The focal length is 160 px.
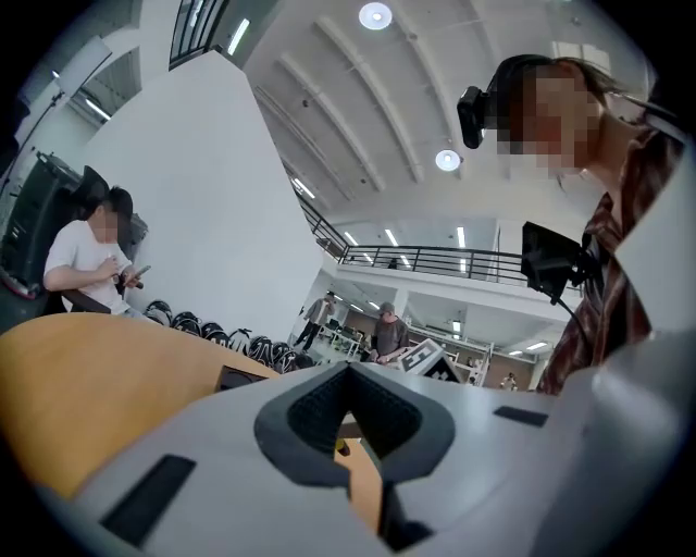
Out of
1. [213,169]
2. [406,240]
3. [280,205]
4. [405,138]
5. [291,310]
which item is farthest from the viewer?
[406,240]

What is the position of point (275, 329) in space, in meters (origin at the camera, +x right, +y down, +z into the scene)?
(-1.194, 0.824, 2.529)

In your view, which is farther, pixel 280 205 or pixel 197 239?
pixel 280 205

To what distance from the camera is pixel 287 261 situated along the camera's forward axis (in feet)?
8.218

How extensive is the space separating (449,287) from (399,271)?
1.209 meters

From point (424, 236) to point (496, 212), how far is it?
7.172 feet

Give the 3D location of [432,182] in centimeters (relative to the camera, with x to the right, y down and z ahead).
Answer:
(252.4, -291.5, 419.4)

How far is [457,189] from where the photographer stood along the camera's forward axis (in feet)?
12.293

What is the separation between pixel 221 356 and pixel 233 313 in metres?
1.600

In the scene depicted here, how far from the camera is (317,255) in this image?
3017 millimetres

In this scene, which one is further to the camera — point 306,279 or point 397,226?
point 397,226

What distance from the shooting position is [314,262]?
301.2 centimetres

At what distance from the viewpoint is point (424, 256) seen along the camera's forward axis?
4137mm

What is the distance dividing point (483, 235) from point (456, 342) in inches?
119.84

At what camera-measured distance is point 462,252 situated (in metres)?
3.542

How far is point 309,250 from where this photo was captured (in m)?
2.847

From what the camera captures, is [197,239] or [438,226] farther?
[438,226]

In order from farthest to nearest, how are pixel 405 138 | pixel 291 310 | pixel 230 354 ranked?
pixel 405 138, pixel 291 310, pixel 230 354

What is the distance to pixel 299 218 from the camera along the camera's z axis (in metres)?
2.515

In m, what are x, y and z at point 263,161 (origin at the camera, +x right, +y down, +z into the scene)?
(-1.167, -1.636, 1.846)

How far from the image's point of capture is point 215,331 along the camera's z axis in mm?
1645

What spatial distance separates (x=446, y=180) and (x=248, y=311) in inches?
226.06

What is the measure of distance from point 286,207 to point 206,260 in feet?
4.397
